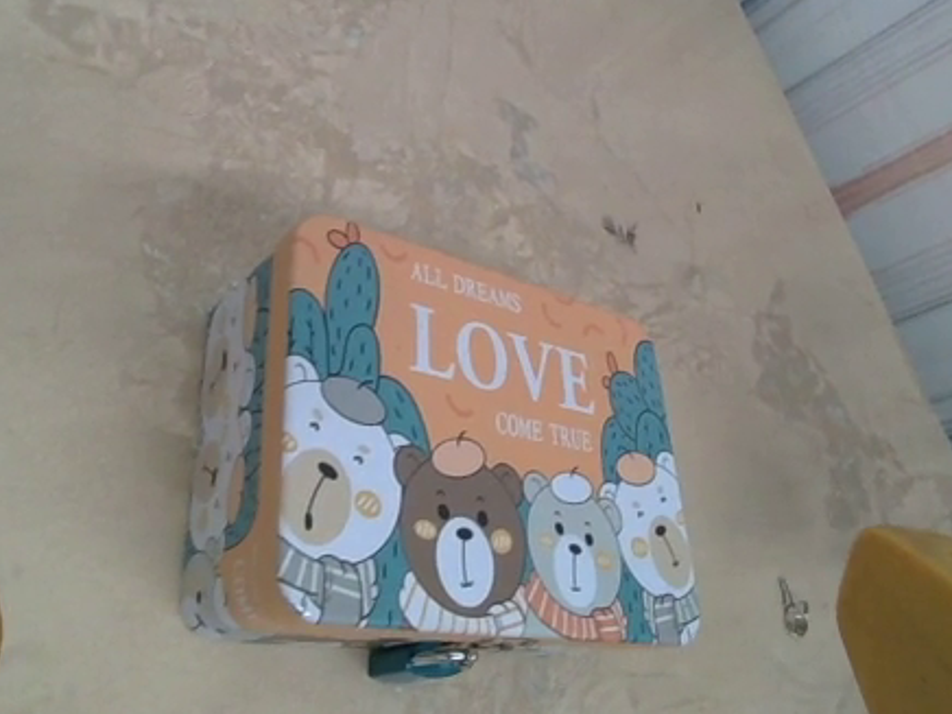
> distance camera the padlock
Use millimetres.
About 287 millimetres from the camera.
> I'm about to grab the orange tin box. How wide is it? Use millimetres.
Something like 128 millimetres.
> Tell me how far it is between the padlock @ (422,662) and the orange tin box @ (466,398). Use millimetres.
Approximately 91 millimetres.
